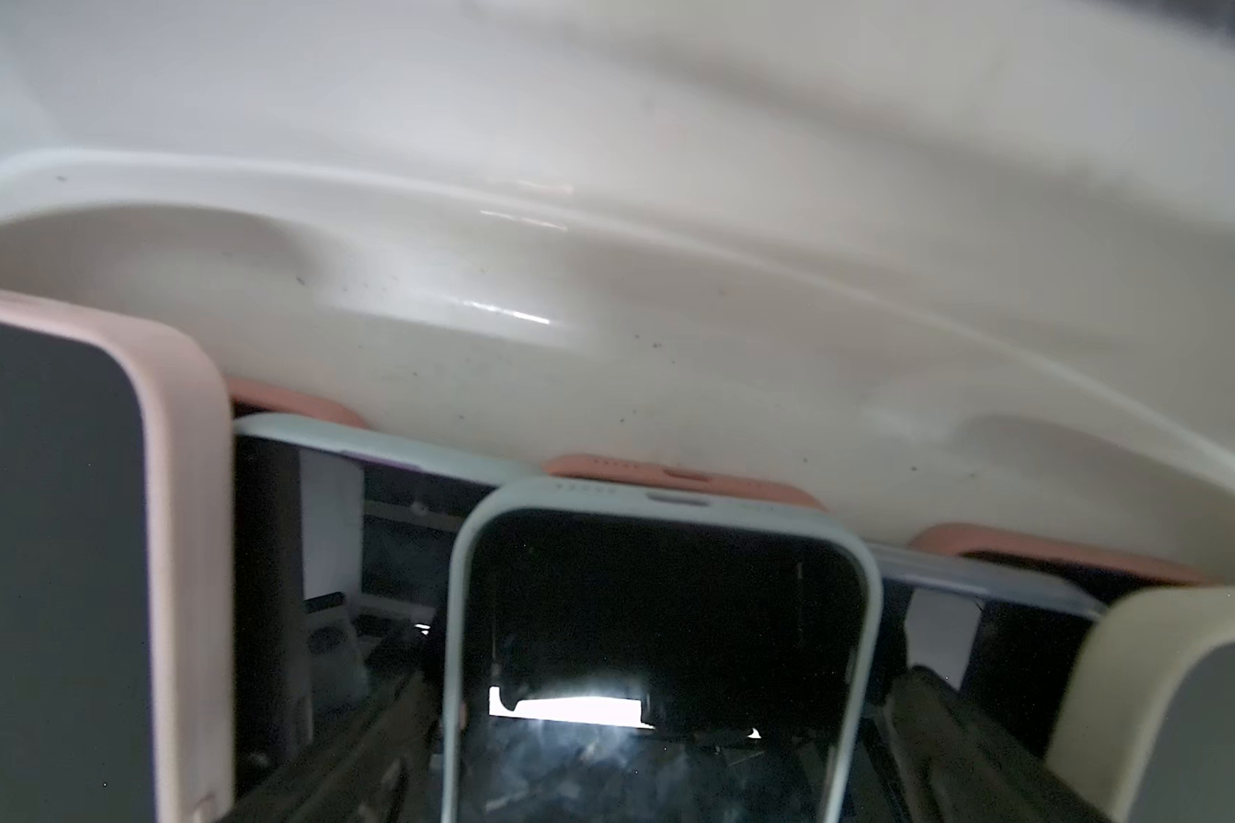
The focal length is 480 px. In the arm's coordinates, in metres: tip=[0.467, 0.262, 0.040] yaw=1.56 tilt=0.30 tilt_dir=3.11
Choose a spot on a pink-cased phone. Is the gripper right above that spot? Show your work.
Pink-cased phone: pixel (110, 392)
Where the gripper would land: (666, 691)
Error right in the image ≈ -0.090 m
Error up in the image ≈ 0.056 m
Image right, in the arm's axes = (cos(yaw), sin(yaw)) = (cos(1.56), sin(1.56)) = (0.011, 1.000)
Image up, in the arm's axes = (-sin(yaw), cos(yaw)) = (-1.000, 0.011)
Move = error right × image right + error up × image up = -0.090 × (0.011, 1.000) + 0.056 × (-1.000, 0.011) = (-0.057, -0.089) m
New position = tip + move = (0.467, 0.262) + (-0.057, -0.089) = (0.410, 0.173) m
Length of the move = √((-0.057)² + (-0.089)²) = 0.106 m
Lined up (within 0.02 m)? 0.106 ≥ 0.02, so no
